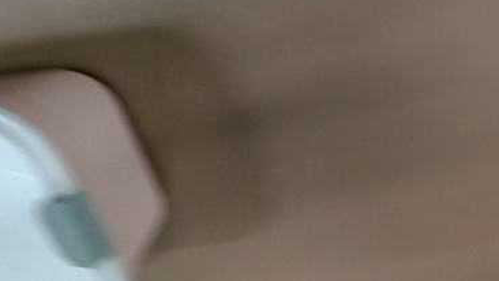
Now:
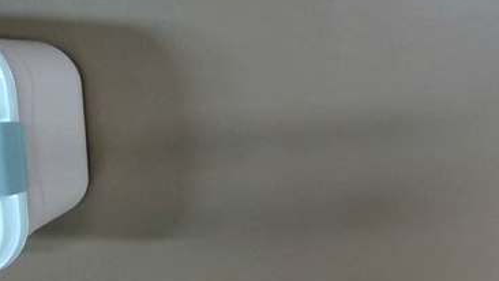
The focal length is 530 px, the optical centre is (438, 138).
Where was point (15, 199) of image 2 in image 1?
[108, 265]
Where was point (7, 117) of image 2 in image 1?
[71, 191]
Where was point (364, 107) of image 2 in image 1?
[437, 64]
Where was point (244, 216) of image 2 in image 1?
[330, 197]
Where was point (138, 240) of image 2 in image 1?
[229, 238]
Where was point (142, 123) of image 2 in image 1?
[195, 127]
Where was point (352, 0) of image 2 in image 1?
out of view
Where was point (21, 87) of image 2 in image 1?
[64, 147]
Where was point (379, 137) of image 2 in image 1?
[460, 93]
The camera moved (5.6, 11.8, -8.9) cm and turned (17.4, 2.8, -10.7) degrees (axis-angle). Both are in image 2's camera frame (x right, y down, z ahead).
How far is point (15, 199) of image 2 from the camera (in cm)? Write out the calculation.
In image 1: (108, 265)
Lens distortion: too large to triangulate
Estimated depth ≈ 46.5 cm
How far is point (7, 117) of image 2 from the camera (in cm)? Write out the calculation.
In image 1: (71, 191)
Lens distortion: too large to triangulate
Estimated depth ≈ 45.2 cm
